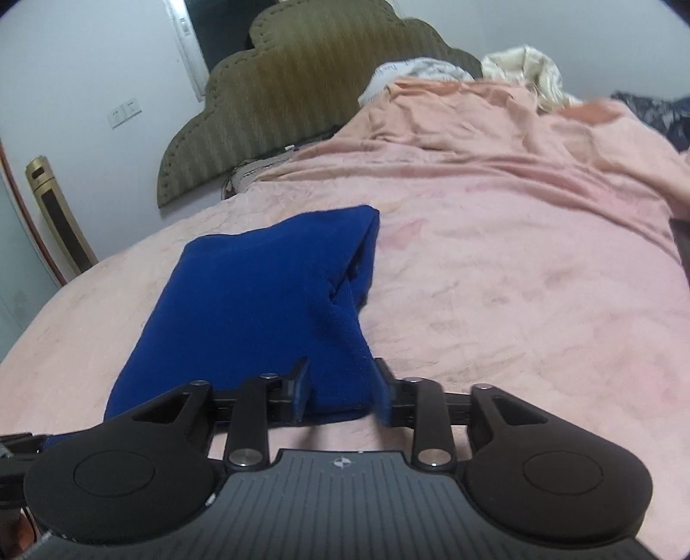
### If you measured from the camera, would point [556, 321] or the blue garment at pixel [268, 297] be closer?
Point [556, 321].

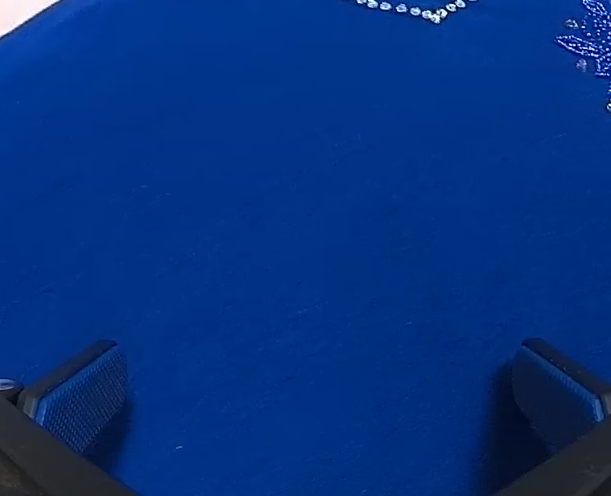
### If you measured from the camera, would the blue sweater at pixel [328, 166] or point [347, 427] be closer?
Point [347, 427].

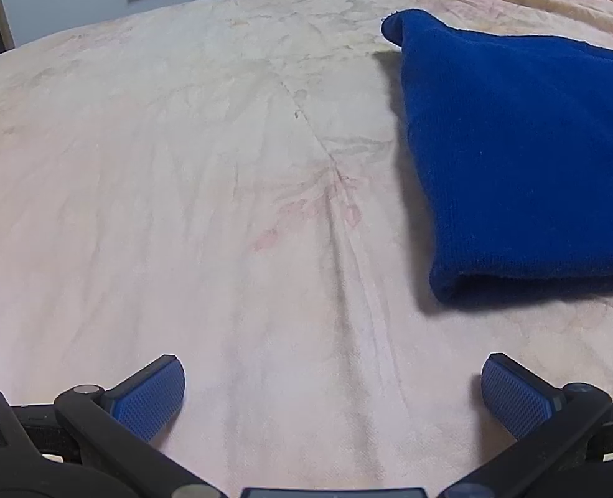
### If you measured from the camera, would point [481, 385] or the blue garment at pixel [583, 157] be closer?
Point [481, 385].

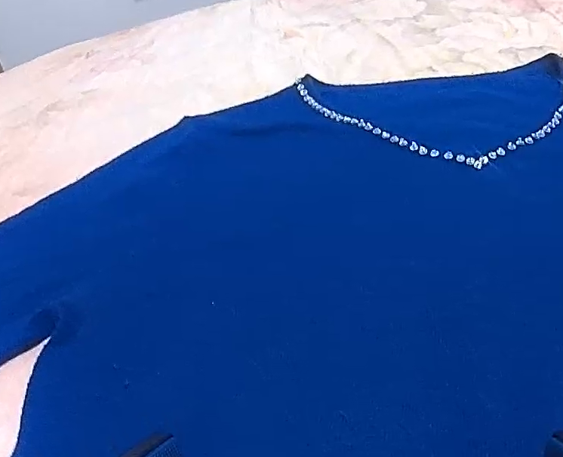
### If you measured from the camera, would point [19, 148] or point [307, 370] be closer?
Point [307, 370].

